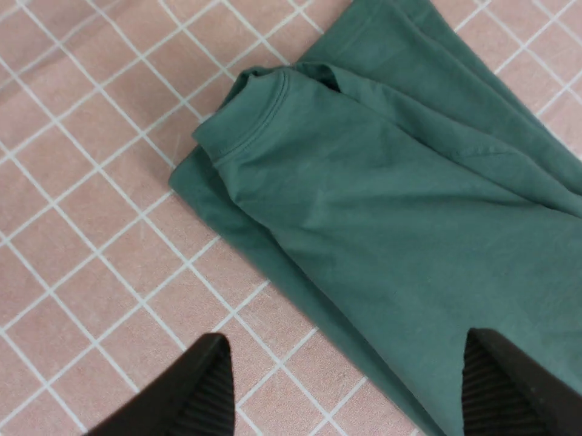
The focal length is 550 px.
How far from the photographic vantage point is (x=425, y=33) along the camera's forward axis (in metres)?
0.446

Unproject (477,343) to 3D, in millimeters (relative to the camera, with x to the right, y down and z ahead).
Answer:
(36, 24, 104)

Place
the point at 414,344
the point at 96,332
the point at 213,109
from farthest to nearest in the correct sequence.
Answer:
the point at 213,109 → the point at 96,332 → the point at 414,344

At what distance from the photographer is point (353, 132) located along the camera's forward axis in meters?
0.398

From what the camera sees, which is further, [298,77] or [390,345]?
[298,77]

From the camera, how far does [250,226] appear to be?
39.4 cm

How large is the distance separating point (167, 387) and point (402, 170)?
0.319 meters

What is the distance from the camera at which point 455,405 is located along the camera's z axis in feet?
1.122

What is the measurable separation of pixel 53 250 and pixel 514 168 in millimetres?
338

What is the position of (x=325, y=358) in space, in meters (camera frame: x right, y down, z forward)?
(0.025, 0.099, 0.385)

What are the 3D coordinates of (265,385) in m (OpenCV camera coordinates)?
(-0.017, 0.116, 0.380)

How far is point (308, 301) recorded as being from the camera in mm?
387

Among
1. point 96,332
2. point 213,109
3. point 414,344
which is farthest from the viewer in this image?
point 213,109

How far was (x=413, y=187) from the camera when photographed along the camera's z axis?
1.267ft

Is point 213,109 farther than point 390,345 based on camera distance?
Yes

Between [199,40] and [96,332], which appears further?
[199,40]

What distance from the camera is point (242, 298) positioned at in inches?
15.65

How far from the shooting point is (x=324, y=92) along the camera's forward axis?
0.402 meters

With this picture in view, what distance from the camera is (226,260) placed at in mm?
405

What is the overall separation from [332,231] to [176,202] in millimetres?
124

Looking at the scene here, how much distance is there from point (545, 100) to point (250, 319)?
295mm

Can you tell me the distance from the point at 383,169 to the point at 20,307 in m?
0.271

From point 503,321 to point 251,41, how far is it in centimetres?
29.1
